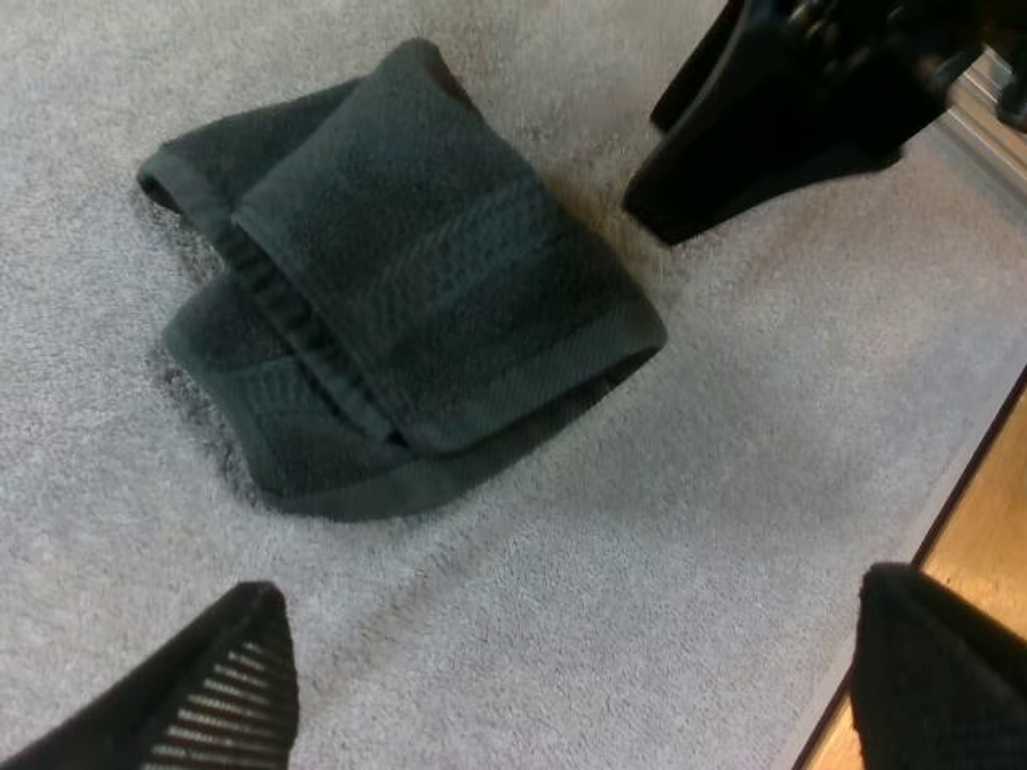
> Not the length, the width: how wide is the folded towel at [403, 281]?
Probably around 143 mm.
